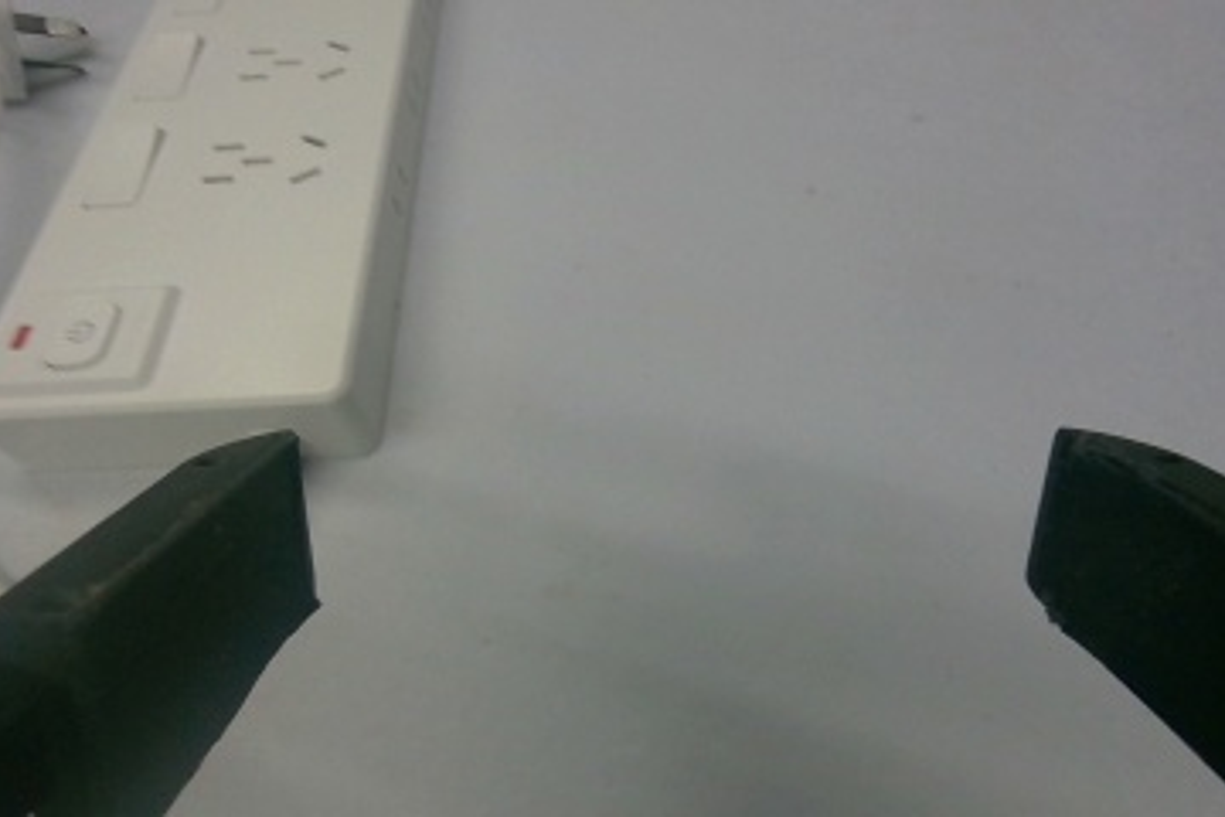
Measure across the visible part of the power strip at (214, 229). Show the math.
True span ≈ 8.8 cm
Edge pixels: (56, 208), (403, 256)
Span in the image = √((403 − 56)² + (256 − 208)²) = 350 px
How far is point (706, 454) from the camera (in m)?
0.175
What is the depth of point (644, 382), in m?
0.186
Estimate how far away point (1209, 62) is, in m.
0.250
